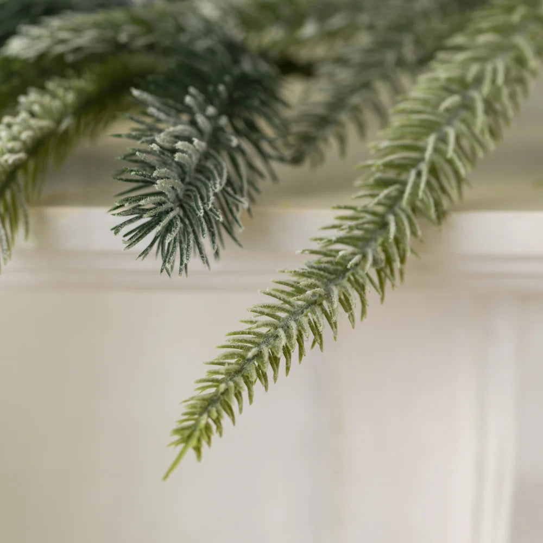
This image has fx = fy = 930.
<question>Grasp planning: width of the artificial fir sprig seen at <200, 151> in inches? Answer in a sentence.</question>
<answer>That'd be about 2.3 inches.</answer>
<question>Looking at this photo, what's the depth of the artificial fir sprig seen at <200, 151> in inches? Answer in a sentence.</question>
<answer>I'd estimate 13.3 inches.</answer>
